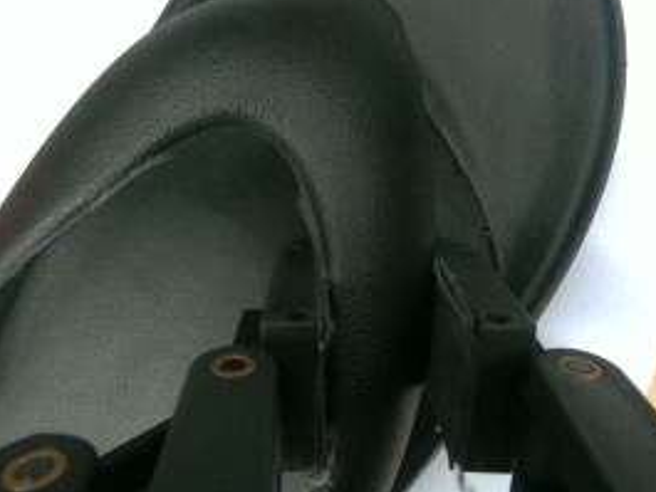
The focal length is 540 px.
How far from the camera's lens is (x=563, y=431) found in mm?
62

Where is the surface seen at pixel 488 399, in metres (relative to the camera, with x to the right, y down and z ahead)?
(0.023, 0.022, 0.076)

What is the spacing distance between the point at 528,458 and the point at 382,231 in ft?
0.13

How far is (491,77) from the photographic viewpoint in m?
0.13

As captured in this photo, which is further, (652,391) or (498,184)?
(652,391)

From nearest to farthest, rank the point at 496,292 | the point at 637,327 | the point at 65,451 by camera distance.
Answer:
1. the point at 65,451
2. the point at 496,292
3. the point at 637,327

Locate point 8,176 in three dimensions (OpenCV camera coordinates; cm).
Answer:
(-8.8, -1.9, 14.7)

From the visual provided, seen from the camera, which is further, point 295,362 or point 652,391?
point 652,391

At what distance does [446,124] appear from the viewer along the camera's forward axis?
0.13 metres

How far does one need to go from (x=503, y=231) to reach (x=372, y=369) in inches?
2.41

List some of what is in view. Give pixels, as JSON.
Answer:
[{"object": "black flip-flop sandal", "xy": [293, 208]}]

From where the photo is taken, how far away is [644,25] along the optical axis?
14.5cm

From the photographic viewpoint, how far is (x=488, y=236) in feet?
0.43

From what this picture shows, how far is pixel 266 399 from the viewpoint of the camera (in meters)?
0.07

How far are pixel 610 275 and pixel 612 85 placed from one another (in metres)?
0.05

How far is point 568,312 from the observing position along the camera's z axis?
0.486 ft

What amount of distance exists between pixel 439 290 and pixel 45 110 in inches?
4.71

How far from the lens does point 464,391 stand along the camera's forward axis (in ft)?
0.26
